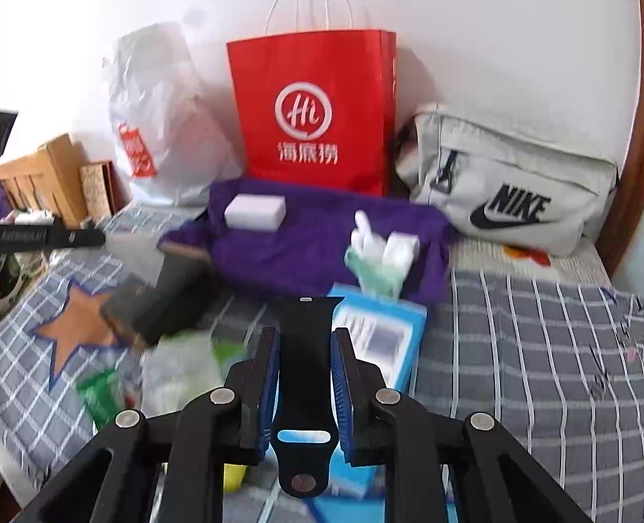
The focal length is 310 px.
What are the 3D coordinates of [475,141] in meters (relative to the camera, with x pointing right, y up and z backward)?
(0.208, 0.160, -0.360)

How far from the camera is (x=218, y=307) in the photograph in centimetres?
34.4

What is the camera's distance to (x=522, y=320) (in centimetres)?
31.0

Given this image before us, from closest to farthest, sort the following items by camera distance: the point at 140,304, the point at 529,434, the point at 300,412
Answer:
1. the point at 300,412
2. the point at 529,434
3. the point at 140,304

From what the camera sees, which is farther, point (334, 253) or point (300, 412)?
point (334, 253)

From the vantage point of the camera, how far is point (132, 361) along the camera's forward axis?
0.284 meters

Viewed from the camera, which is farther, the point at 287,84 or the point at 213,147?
the point at 213,147

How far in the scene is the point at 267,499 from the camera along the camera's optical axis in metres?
0.187

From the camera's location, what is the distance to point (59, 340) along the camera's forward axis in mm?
294

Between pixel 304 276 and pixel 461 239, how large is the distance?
0.239m

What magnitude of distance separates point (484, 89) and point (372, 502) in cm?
56.4

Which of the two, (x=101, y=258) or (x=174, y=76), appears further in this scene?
(x=101, y=258)

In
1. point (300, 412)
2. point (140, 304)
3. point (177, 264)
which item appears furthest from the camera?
point (177, 264)

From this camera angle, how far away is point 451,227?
387mm

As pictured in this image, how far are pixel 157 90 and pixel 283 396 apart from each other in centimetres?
46.1

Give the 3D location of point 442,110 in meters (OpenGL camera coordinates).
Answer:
(0.166, 0.203, -0.364)

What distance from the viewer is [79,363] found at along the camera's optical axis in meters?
0.272

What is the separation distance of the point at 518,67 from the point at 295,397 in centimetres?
55.6

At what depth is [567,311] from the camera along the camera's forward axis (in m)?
0.309

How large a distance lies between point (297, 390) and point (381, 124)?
1.245ft

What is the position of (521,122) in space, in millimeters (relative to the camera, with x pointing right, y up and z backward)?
(345, 235, -415)

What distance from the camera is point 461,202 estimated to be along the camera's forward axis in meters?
0.400

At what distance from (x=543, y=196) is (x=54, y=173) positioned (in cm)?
121.2
